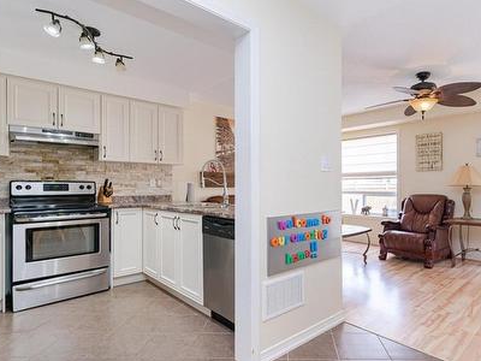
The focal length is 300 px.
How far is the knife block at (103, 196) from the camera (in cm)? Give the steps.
Edges: (102, 186), (102, 205)
True size ≈ 22.0 cm
Size in pixels = 205 - 186 = 19 px
Depth = focal length · true size / size in pixels = 300 · 22.0 / 19 = 347.4 cm
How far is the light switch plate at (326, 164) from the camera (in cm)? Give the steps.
Edges: (325, 155), (325, 172)
True size ≈ 12.9 cm
Size in pixels = 172 - 155 = 17 px
Depth = focal length · true size / size in pixels = 300 · 12.9 / 17 = 227.6 cm
